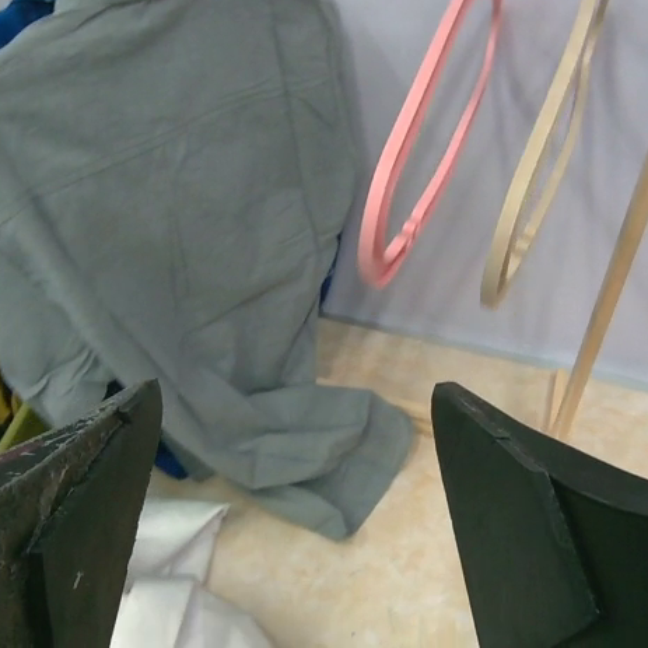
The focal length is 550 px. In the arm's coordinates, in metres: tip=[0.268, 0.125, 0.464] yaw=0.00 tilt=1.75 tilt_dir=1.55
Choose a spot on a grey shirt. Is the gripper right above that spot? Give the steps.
Grey shirt: pixel (158, 186)
Going straight down, the gripper lands: below the image
Gap right in the image ~ -0.125 m
Gap up in the image ~ 0.314 m
Image right, in the arm's axes = (cos(yaw), sin(yaw)) = (cos(0.00), sin(0.00)) = (1.000, 0.000)
Image up, in the arm's axes = (-sin(yaw), cos(yaw)) = (0.000, 1.000)
Move = gap right * image right + gap up * image up = -0.125 * (1.000, 0.000) + 0.314 * (0.000, 1.000) = (-0.125, 0.314) m
Target = tip + move = (0.268, 0.125) + (-0.125, 0.314) = (0.143, 0.439) m
Distance to move = sqrt((-0.125)**2 + 0.314**2) = 0.338 m
Lined up (within 0.02 m)? 0.338 >= 0.02, so no
